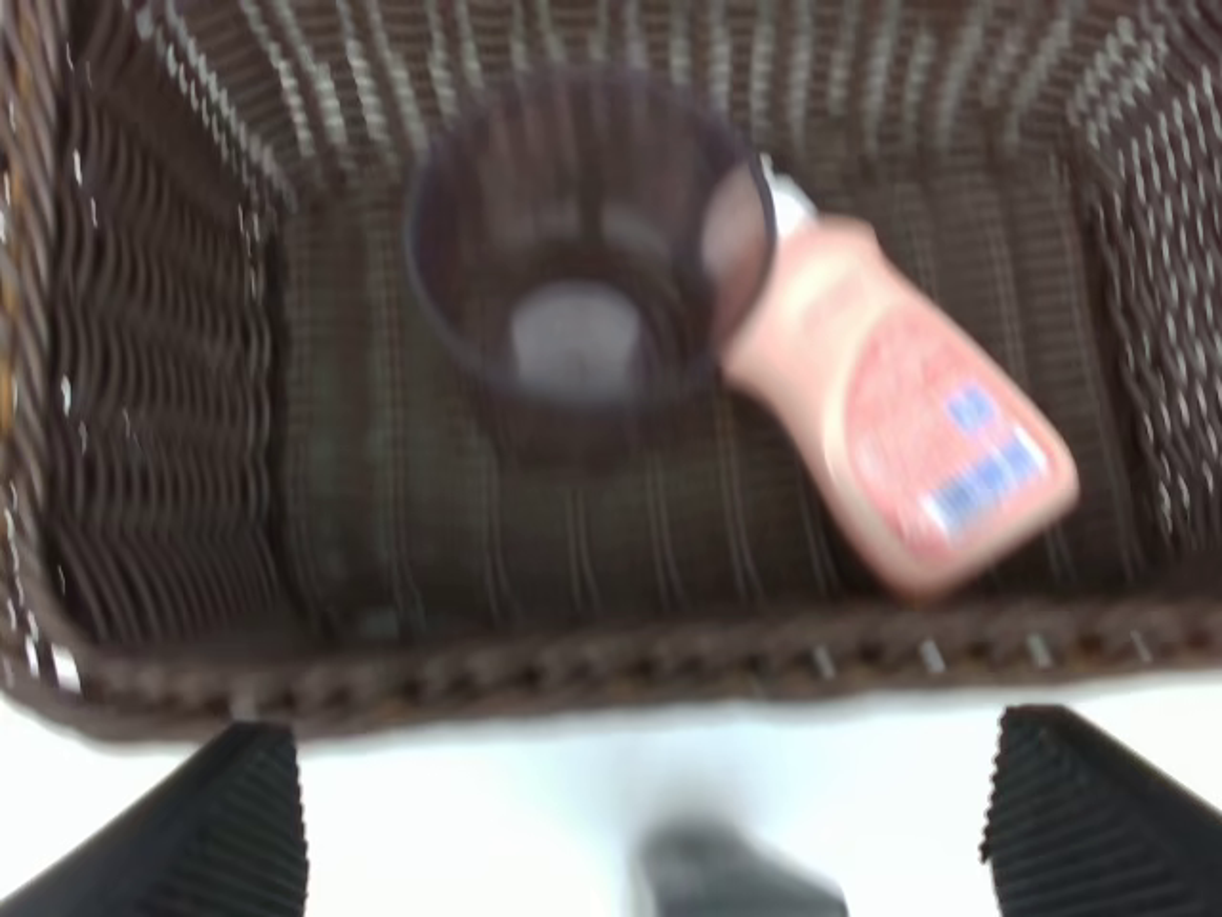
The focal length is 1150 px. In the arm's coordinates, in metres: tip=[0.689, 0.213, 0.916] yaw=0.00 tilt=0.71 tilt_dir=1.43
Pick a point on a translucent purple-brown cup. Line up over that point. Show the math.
Translucent purple-brown cup: at (583, 251)
Where the gripper would land: (556, 790)
Error right in the picture: about 0.006 m
Error up in the picture: about 0.142 m
Picture right, in the arm's axes = (cos(yaw), sin(yaw)) = (cos(0.00), sin(0.00)) = (1.000, 0.000)
Picture up, in the arm's axes = (-sin(yaw), cos(yaw)) = (0.000, 1.000)
Move = error right * picture right + error up * picture up = 0.006 * (1.000, 0.000) + 0.142 * (0.000, 1.000) = (0.006, 0.142) m
Target = tip + move = (0.689, 0.213) + (0.006, 0.142) = (0.695, 0.355) m
Length of the move = sqrt(0.006^2 + 0.142^2) = 0.142 m
Lined up before moving (within 0.02 m)? 0.142 >= 0.02, so no
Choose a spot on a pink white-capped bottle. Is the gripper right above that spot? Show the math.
Pink white-capped bottle: at (898, 409)
Where the gripper would land: (556, 790)
Error right in the picture: about 0.070 m
Error up in the picture: about 0.078 m
Picture right, in the arm's axes = (cos(yaw), sin(yaw)) = (cos(0.00), sin(0.00)) = (1.000, 0.000)
Picture up, in the arm's axes = (-sin(yaw), cos(yaw)) = (0.000, 1.000)
Move = error right * picture right + error up * picture up = 0.070 * (1.000, 0.000) + 0.078 * (0.000, 1.000) = (0.070, 0.078) m
Target = tip + move = (0.689, 0.213) + (0.070, 0.078) = (0.759, 0.291) m
Length of the move = sqrt(0.070^2 + 0.078^2) = 0.105 m
Lined up (within 0.02 m)? 0.105 >= 0.02, so no
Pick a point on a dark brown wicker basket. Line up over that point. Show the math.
Dark brown wicker basket: at (174, 365)
Where the gripper would land: (556, 790)
Error right in the picture: about -0.090 m
Error up in the picture: about 0.094 m
Picture right, in the arm's axes = (cos(yaw), sin(yaw)) = (cos(0.00), sin(0.00)) = (1.000, 0.000)
Picture up, in the arm's axes = (-sin(yaw), cos(yaw)) = (0.000, 1.000)
Move = error right * picture right + error up * picture up = -0.090 * (1.000, 0.000) + 0.094 * (0.000, 1.000) = (-0.090, 0.094) m
Target = tip + move = (0.689, 0.213) + (-0.090, 0.094) = (0.599, 0.307) m
Length of the move = sqrt((-0.090)^2 + 0.094^2) = 0.130 m
Lined up before moving (within 0.02 m)? 0.130 >= 0.02, so no
